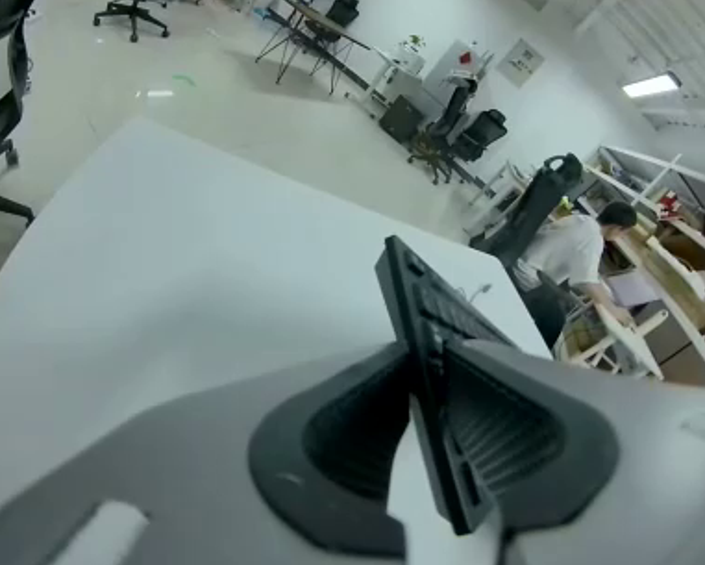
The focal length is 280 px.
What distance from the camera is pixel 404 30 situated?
2.877 m

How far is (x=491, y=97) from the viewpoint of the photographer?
2.897 m

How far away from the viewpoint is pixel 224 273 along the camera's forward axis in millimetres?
292

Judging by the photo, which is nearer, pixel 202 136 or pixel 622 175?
pixel 202 136

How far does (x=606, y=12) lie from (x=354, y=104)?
308.5cm

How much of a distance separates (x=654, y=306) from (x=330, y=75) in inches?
166.63

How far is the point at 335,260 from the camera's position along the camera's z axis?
0.384 m

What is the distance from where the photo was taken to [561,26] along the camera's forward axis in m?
1.996

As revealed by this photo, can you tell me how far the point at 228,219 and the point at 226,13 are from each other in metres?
4.307

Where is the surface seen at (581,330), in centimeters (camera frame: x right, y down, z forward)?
(157.0, 43.3, 161.4)

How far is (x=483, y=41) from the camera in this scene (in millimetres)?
2548

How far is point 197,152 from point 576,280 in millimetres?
1447

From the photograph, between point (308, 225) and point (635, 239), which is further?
point (635, 239)

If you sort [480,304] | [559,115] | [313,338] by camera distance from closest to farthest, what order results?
[313,338] < [480,304] < [559,115]

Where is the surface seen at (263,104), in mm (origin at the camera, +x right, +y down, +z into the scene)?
(-765, -1347, 1933)

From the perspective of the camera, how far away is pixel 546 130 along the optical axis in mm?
2818

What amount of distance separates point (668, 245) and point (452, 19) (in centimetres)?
378.7

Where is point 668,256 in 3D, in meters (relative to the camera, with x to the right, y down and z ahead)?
(1.935, -0.022, 1.090)

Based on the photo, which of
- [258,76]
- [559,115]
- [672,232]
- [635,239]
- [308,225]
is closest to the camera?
[308,225]

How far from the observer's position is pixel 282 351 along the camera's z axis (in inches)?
11.15

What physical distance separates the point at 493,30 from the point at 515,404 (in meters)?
4.422

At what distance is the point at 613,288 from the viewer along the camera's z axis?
1.234m

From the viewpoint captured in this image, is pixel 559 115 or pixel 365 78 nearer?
pixel 559 115
